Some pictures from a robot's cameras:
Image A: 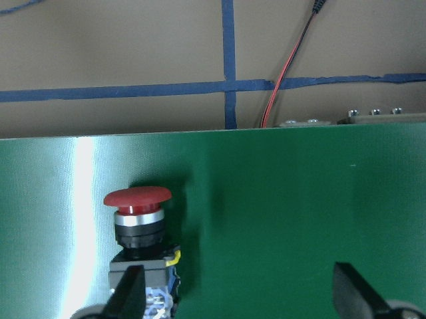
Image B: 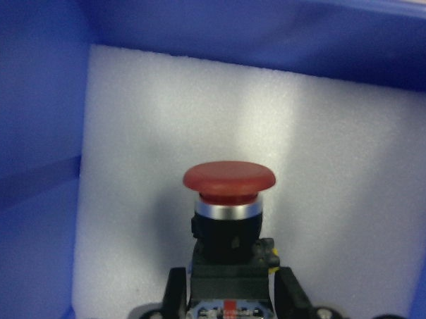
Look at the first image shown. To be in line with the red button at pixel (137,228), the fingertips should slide 6 centimetres to the left.
